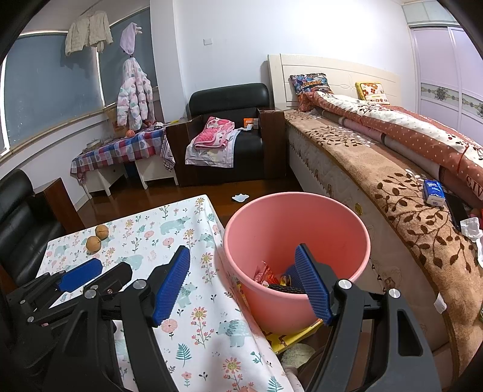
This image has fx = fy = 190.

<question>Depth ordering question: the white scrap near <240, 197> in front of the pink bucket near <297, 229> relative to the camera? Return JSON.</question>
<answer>{"answer": false}</answer>
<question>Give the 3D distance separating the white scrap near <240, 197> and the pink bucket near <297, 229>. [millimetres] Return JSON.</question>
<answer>{"answer_mm": 962}</answer>
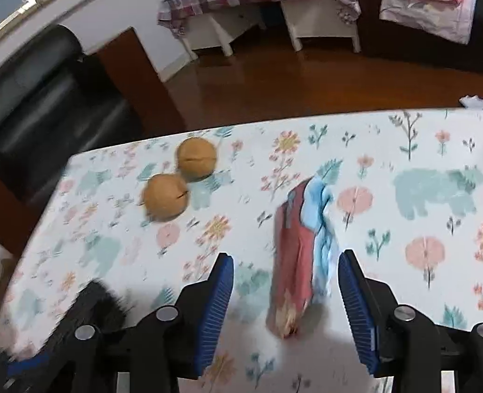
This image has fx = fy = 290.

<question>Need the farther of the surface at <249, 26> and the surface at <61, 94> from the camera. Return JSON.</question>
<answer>{"answer": "surface at <249, 26>"}</answer>
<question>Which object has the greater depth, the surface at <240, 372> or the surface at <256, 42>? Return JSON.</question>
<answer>{"answer": "surface at <256, 42>"}</answer>
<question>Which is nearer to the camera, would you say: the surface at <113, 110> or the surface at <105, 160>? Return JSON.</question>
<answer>{"answer": "surface at <105, 160>"}</answer>
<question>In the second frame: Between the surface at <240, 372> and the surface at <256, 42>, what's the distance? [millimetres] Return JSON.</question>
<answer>{"answer_mm": 1968}</answer>
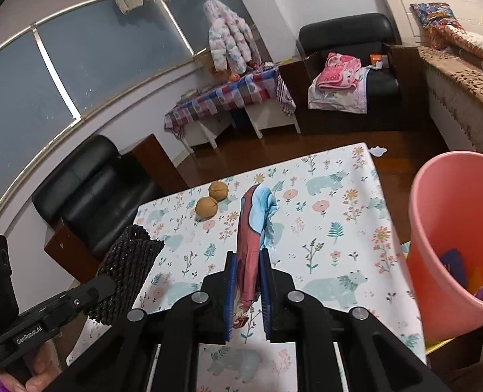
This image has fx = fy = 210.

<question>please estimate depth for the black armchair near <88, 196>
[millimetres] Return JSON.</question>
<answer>{"answer_mm": 1196}</answer>
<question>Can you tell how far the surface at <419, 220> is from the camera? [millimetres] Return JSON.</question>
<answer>{"answer_mm": 144}</answer>
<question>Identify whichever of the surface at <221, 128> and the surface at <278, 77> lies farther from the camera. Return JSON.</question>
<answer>{"answer": "surface at <221, 128>"}</answer>
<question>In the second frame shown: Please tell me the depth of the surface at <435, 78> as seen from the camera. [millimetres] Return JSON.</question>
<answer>{"answer_mm": 898}</answer>
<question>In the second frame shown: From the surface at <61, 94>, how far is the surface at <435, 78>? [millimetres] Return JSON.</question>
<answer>{"answer_mm": 1679}</answer>
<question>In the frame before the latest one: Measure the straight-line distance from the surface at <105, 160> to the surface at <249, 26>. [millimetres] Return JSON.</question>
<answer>{"answer_mm": 1862}</answer>
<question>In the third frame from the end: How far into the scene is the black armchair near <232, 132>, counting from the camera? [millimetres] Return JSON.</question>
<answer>{"answer_mm": 1416}</answer>
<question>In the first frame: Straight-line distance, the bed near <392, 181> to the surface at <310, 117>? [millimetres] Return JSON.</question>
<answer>{"answer_mm": 975}</answer>
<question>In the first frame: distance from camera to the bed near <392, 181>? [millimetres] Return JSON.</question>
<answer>{"answer_mm": 377}</answer>
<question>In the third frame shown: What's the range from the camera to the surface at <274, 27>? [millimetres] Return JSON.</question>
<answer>{"answer_mm": 1434}</answer>
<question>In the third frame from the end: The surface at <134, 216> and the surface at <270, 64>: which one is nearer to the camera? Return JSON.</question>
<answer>{"answer": "surface at <134, 216>"}</answer>
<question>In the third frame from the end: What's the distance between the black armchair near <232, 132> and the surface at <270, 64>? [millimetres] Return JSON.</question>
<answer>{"answer_mm": 900}</answer>
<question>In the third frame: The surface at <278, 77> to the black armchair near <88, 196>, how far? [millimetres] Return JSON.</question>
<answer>{"answer_mm": 1528}</answer>
